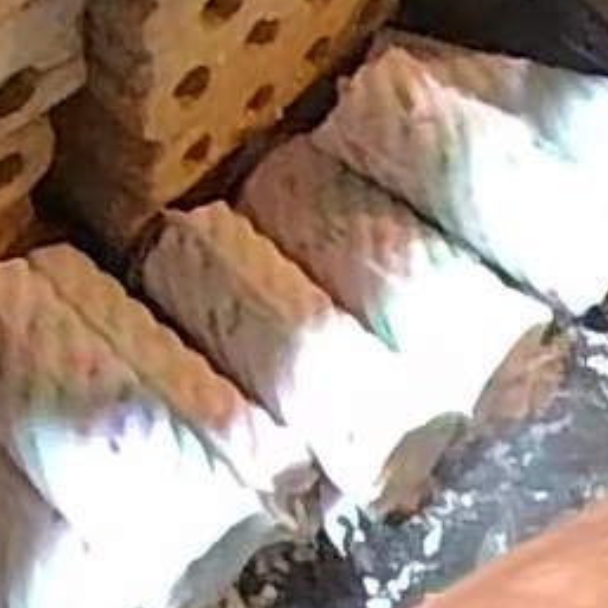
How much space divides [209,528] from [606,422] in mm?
181

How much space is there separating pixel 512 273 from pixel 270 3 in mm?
151

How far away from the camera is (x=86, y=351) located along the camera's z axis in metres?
0.499

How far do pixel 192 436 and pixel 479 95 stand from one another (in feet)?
0.638

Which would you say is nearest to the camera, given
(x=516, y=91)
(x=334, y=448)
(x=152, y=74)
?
(x=152, y=74)

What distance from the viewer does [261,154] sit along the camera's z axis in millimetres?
595

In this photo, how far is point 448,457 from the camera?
0.566m

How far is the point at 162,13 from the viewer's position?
45.6 cm

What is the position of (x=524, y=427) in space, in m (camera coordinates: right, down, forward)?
(0.090, 0.050, 0.567)

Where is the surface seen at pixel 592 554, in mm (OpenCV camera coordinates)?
(51, 45, 249)

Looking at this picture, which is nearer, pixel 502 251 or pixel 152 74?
pixel 152 74

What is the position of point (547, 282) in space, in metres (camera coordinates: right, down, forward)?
(0.100, -0.009, 0.570)

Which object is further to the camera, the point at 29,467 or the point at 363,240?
the point at 363,240

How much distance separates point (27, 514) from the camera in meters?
0.500

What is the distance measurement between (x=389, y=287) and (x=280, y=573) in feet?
0.393

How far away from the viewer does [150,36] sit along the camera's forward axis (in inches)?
18.30

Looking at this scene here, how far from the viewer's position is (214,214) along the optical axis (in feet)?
1.864

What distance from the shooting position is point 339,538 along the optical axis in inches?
21.56

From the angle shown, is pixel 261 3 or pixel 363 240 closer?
pixel 261 3

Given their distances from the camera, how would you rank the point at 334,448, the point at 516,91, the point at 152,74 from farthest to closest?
1. the point at 516,91
2. the point at 334,448
3. the point at 152,74

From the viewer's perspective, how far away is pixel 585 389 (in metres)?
0.580

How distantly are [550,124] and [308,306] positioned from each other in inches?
5.21

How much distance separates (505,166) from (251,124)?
0.109m
